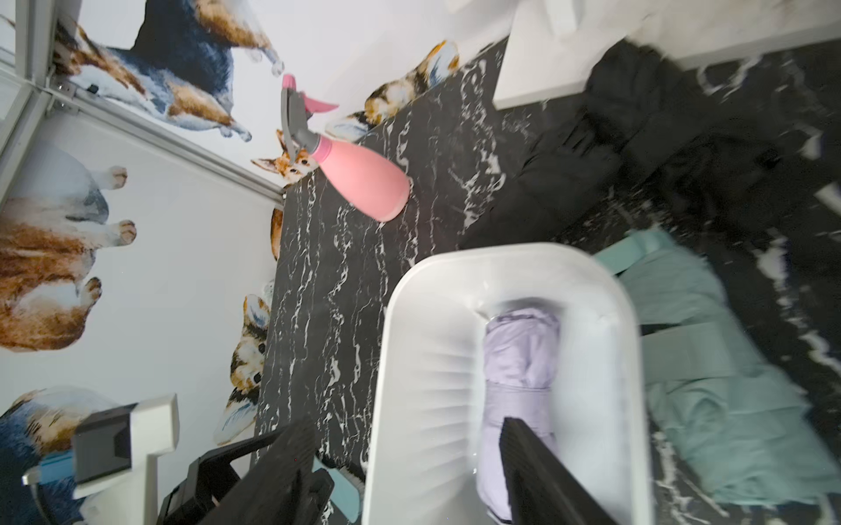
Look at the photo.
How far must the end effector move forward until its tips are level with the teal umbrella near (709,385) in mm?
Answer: 66
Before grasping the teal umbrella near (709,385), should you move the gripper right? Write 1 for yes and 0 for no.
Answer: 1
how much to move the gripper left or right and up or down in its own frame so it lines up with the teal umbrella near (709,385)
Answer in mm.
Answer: 178 right, 49 down
